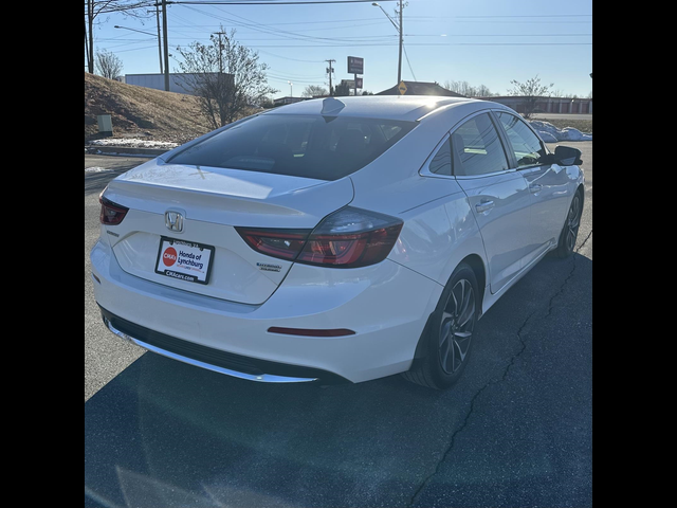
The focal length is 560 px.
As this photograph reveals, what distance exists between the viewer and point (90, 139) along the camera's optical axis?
19.7 metres

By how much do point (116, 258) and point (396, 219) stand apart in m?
1.44

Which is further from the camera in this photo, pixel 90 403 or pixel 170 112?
pixel 170 112

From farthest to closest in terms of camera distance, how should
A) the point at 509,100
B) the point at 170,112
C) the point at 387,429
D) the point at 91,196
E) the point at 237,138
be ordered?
the point at 509,100
the point at 170,112
the point at 91,196
the point at 237,138
the point at 387,429

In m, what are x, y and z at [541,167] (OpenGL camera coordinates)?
(1.61, 0.68, -4.46)

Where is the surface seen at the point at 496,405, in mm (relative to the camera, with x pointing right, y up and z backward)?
(851, -816, -3021)

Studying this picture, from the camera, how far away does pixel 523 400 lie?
308cm

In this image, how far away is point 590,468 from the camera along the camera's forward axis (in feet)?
8.30

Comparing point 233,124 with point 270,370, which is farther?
point 233,124

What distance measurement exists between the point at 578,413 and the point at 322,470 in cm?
143

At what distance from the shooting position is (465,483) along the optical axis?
2.41 m

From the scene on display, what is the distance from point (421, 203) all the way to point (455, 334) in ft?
2.81

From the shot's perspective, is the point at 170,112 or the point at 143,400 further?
the point at 170,112

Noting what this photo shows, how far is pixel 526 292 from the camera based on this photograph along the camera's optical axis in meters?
4.82

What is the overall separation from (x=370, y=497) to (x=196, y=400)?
3.79ft

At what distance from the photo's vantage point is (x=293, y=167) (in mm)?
2814

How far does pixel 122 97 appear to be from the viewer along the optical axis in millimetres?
24969

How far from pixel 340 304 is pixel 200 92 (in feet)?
57.6

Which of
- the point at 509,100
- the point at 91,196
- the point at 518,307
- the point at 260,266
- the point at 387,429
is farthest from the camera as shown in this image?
the point at 509,100

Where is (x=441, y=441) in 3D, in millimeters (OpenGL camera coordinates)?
(496, -902, -2699)

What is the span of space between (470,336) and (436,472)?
1043 millimetres

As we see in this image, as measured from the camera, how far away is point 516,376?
3.36 metres

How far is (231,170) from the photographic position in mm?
2820
